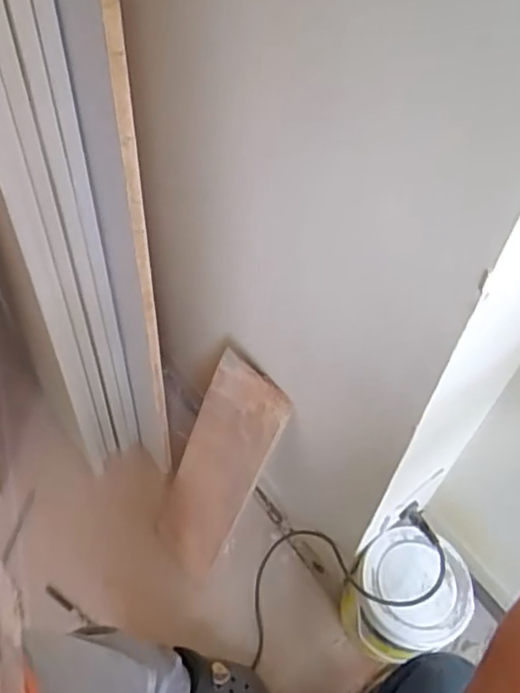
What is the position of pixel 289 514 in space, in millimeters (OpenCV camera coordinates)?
(57, 319, 1209)

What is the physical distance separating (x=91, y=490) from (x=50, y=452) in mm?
113

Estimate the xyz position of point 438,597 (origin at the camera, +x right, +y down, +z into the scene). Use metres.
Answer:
(0.264, 0.370, 0.946)

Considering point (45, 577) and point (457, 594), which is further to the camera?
point (45, 577)

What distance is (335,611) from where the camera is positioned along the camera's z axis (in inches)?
45.09

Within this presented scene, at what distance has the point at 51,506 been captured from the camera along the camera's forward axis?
123.0cm

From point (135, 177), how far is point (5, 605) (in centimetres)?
42.9

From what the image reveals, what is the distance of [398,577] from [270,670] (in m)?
0.304

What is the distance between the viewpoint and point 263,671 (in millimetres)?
1103

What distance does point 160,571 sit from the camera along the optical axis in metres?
1.189

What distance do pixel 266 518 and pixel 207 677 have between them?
12.18 inches

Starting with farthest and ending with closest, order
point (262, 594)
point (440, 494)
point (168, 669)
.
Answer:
point (262, 594)
point (440, 494)
point (168, 669)

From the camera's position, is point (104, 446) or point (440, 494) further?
point (104, 446)

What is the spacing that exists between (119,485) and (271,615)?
380 mm

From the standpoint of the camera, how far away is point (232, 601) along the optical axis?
45.81 inches

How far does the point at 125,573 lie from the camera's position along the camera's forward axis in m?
1.184

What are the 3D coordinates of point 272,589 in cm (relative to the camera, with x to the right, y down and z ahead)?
(2.3, 44.5, 117.1)

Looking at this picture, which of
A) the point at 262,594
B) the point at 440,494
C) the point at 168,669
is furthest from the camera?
the point at 262,594

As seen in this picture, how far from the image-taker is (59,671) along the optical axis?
62.9 cm

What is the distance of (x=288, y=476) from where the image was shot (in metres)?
1.199

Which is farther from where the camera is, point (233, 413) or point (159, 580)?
point (159, 580)

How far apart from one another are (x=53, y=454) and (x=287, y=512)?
0.478 m

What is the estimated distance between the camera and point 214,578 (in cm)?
118.0
